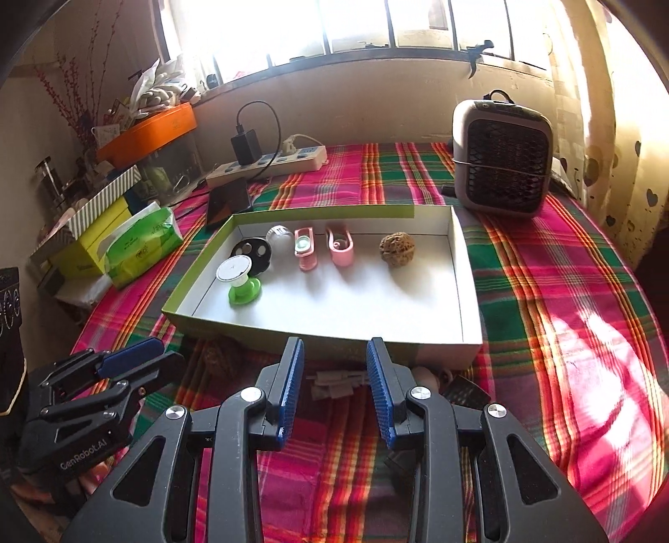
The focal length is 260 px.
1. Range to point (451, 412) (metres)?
Roughly 0.067 m
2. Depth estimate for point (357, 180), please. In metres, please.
Roughly 0.367 m
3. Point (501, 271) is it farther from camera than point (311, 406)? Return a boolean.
True
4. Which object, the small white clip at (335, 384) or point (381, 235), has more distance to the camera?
Point (381, 235)
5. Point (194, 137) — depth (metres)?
Roughly 0.544 m
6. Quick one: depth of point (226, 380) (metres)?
Roughly 0.172 m
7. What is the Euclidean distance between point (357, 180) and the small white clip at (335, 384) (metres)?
Roughly 0.308 m
